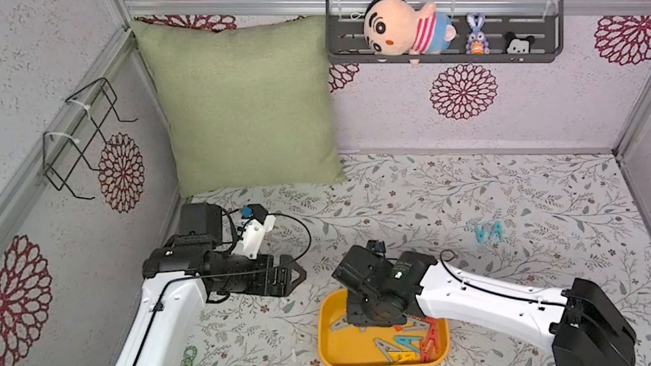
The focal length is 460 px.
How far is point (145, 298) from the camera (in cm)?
52.5
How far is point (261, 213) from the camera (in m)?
0.770
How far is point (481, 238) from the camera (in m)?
1.065
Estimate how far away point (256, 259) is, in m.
0.733
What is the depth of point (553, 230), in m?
1.086
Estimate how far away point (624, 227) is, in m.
1.086
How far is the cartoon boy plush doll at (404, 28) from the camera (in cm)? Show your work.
Opposite edges: (366, 6), (442, 51)
Real size ~ 17.0 cm
Size in pixels = sqrt((442 - 366)**2 + (51 - 6)**2) = 88 px
Depth = focal length * real size / size in pixels = 460 * 17.0 / 88 = 88.9 cm
